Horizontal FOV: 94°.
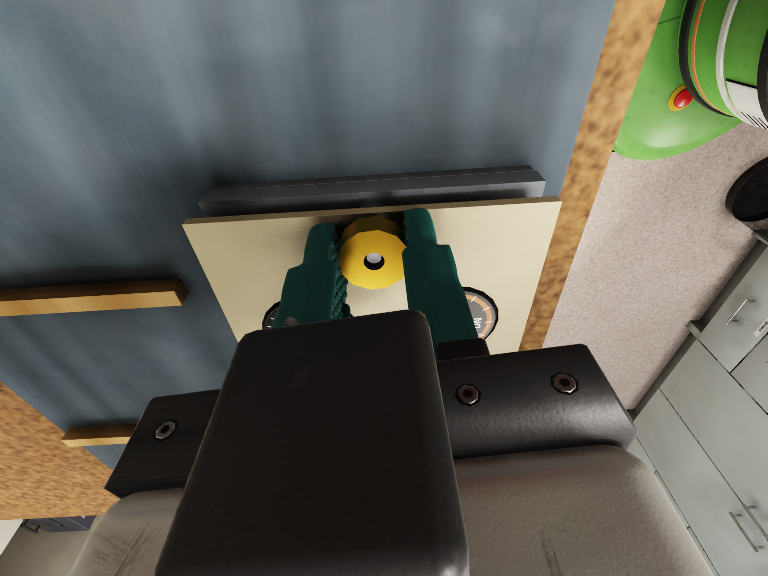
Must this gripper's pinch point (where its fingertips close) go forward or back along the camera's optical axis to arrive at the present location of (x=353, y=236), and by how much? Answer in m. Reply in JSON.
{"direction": "back", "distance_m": 0.019}

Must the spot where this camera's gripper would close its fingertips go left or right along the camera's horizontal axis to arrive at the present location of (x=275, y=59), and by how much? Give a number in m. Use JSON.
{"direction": "left", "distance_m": 0.040}

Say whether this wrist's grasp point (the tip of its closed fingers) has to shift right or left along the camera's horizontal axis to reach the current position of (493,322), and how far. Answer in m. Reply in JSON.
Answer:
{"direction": "right", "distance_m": 0.063}

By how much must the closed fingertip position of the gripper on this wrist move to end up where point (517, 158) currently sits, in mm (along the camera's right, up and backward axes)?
(70, 44, -20)

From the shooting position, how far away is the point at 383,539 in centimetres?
3.4

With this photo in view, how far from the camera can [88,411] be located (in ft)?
1.01

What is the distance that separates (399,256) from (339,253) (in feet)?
0.08

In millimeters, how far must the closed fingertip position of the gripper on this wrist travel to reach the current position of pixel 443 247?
44

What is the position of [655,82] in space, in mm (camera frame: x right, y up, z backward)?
(508, 385, -669)

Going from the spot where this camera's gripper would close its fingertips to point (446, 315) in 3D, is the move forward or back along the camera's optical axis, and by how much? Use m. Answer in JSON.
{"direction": "back", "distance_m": 0.060}

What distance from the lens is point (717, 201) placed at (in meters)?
1.13

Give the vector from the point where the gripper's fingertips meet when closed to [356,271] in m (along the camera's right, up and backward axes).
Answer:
(-0.007, -0.013, 0.008)

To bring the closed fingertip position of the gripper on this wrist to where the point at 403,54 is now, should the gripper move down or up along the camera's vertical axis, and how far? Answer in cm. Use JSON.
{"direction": "up", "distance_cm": 7.6}

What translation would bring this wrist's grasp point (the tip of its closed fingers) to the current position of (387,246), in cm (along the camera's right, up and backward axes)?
(0.6, -0.3, 1.5)

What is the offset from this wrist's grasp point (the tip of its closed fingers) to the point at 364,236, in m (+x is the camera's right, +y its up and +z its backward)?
(-0.003, 0.000, 0.019)

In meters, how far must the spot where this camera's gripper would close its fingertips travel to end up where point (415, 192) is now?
0.03

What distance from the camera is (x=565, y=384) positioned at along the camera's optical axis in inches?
2.58

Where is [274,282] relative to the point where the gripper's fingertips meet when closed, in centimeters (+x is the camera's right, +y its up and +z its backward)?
(-4.8, -1.7, -1.5)

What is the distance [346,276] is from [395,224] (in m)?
0.03

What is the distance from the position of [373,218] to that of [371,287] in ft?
0.10
